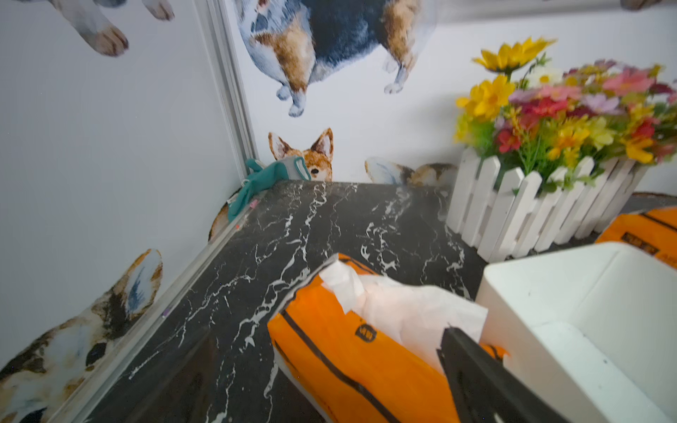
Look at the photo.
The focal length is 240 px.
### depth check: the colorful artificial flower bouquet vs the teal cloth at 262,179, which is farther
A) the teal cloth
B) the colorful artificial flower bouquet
A

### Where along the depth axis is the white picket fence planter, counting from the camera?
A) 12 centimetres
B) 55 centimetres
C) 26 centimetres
C

